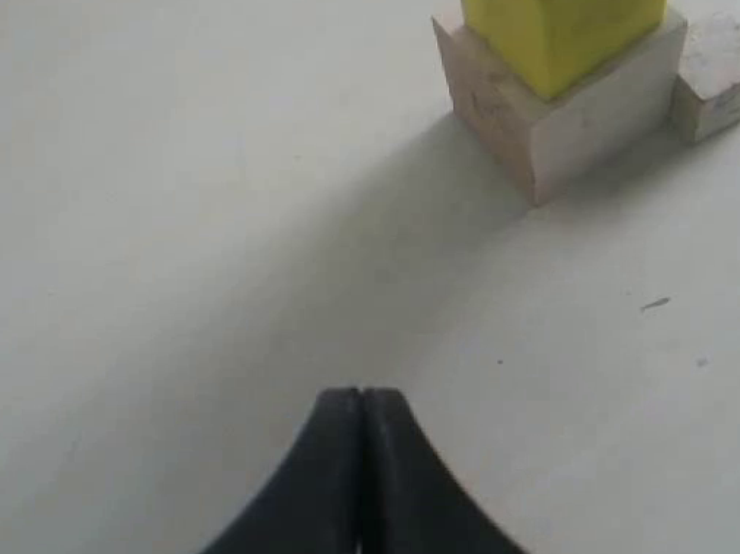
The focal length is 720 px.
**How far away does point (157,206) sit from the point where this was shot? (in inches)**
17.3

**From this vantage point, how far off is point (708,167)? (in inches)**
14.1

**From where this photo was taken, how far away is point (160,62)? (in inches)**
19.0

**Point (616,13): less than 20 inches from camera?**
Yes.

